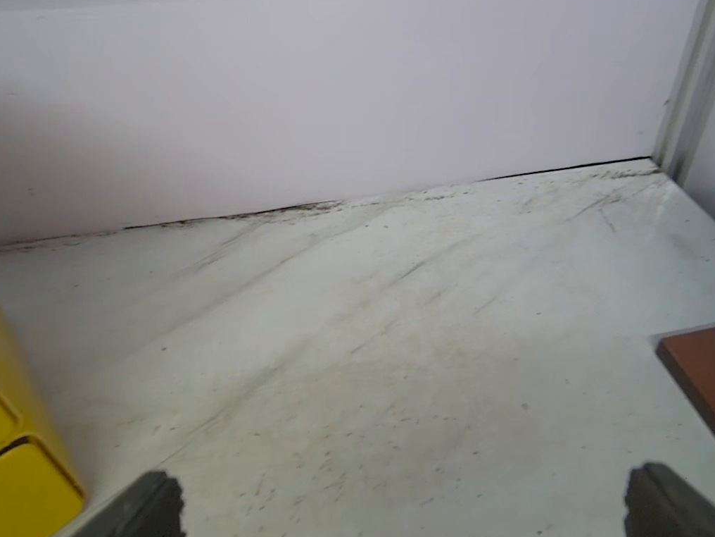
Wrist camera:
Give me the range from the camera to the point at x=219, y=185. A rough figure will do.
48 centimeters
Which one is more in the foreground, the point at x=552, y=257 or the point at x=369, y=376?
the point at x=369, y=376
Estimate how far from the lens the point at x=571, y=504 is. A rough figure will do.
28 centimeters
